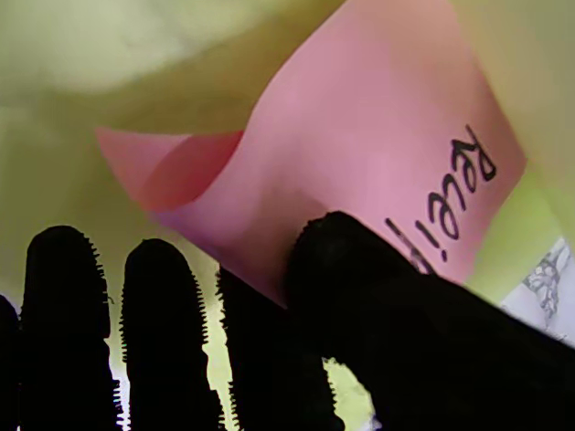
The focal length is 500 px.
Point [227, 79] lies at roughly 0.159 m from the camera.
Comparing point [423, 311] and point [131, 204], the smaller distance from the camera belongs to point [423, 311].
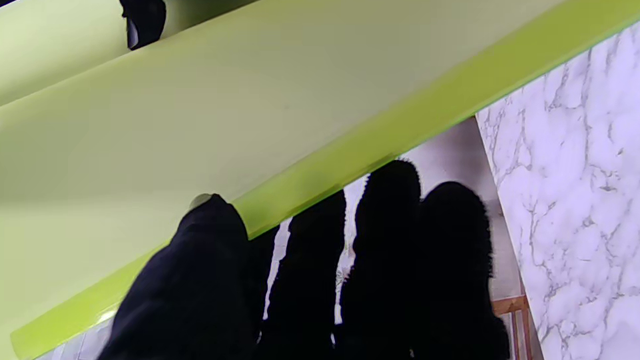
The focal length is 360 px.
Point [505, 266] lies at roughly 0.661 m from the camera.
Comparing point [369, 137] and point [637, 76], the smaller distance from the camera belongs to point [369, 137].
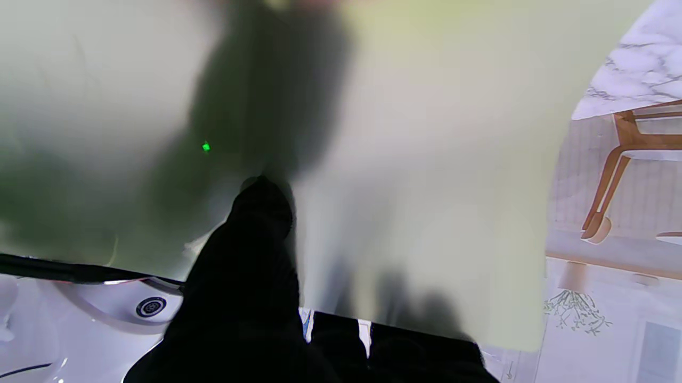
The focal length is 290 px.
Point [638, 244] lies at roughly 0.433 m from the camera.
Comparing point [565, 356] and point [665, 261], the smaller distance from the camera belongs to point [665, 261].
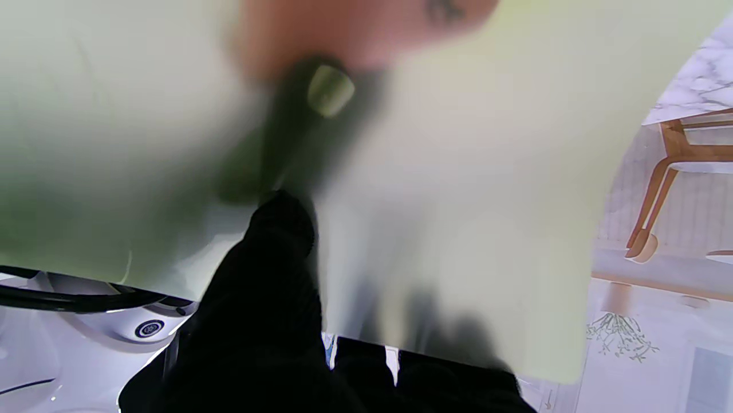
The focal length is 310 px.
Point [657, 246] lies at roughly 0.459 m from the camera.
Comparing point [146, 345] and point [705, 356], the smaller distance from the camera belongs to point [146, 345].
